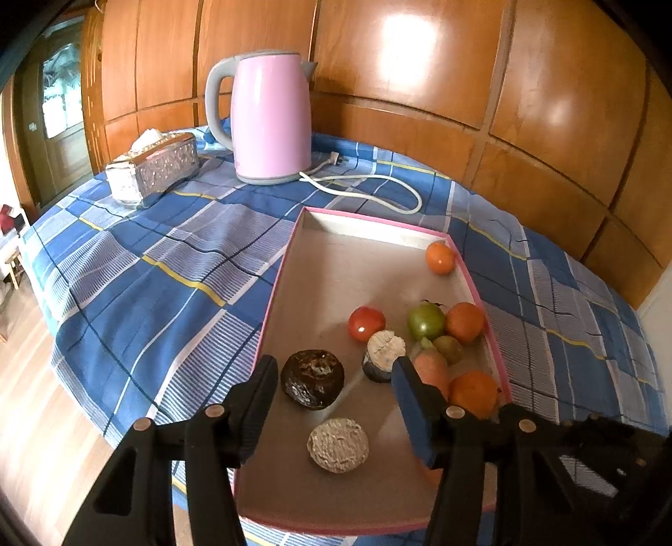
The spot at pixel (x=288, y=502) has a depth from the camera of 0.116 meters.
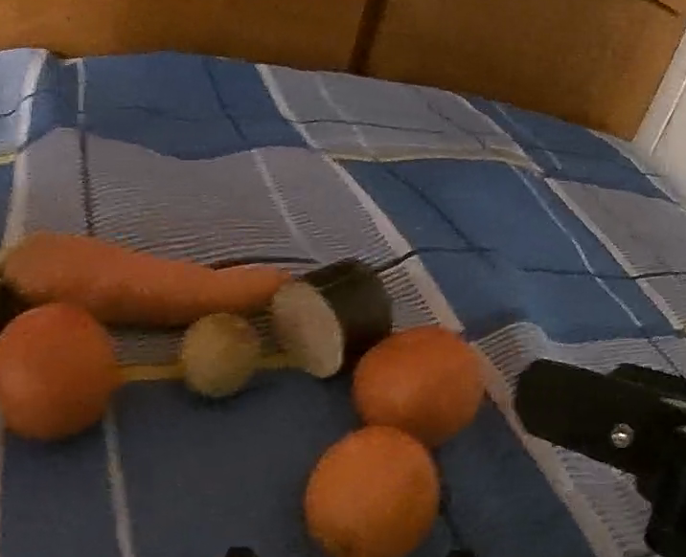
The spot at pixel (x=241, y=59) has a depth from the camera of 0.454 meters.
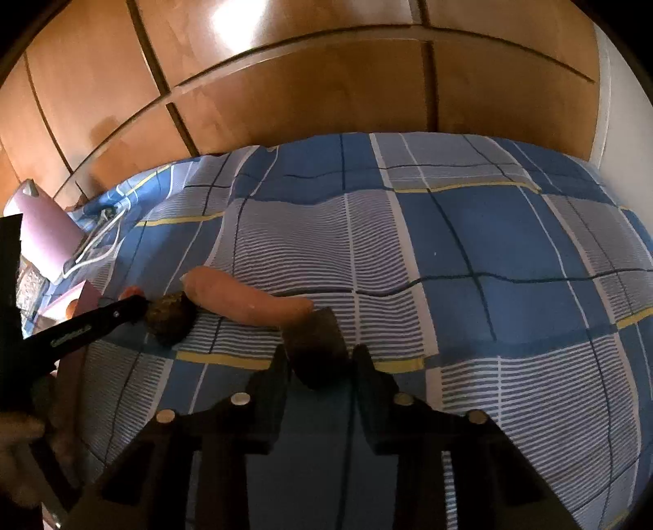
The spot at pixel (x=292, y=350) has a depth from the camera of 0.104 meters.
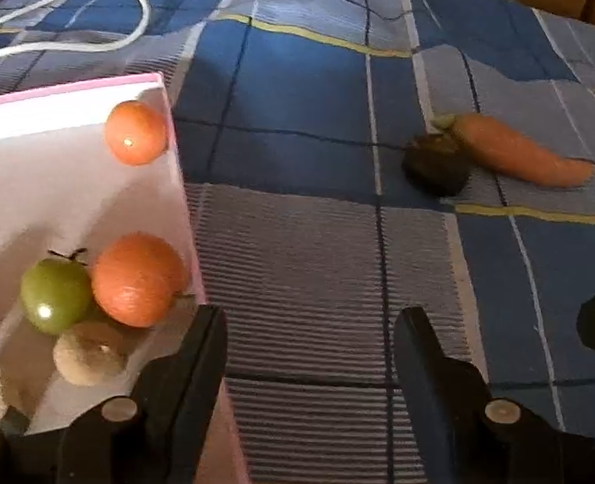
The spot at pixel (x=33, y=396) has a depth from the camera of 0.168 meters.
